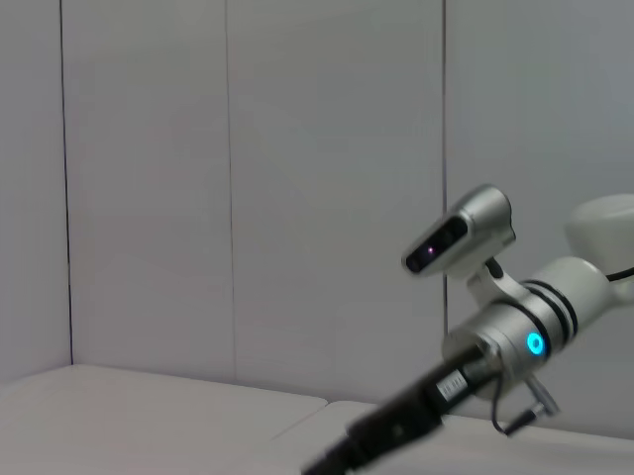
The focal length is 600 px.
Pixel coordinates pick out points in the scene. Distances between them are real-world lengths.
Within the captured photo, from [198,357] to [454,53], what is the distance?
26.64 inches

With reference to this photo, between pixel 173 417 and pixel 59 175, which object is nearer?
pixel 173 417

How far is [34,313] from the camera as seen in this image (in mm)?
1146

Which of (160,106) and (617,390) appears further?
(160,106)

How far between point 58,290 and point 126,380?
0.796ft

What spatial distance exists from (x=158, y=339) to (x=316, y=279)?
0.35 m

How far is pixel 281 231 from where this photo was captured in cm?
101.9

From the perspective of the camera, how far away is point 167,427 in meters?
0.85

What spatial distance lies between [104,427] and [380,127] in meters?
0.60

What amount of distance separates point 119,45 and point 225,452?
0.79 meters

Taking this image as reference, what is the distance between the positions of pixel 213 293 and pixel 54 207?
0.38 m

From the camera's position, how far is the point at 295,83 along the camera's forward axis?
99.7 centimetres

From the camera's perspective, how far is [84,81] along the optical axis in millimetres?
1186

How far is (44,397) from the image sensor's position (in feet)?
3.30

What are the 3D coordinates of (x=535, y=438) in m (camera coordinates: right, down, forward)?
(0.292, 0.257, 0.790)

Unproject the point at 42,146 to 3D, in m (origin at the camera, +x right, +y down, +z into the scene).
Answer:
(-0.513, -0.181, 1.166)

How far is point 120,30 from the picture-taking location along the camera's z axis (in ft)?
3.76

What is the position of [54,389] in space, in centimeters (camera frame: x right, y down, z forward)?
(-44.0, 25.7, 105.2)

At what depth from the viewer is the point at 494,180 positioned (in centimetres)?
86.1

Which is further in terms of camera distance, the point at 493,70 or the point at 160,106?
the point at 160,106

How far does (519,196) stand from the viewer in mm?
844
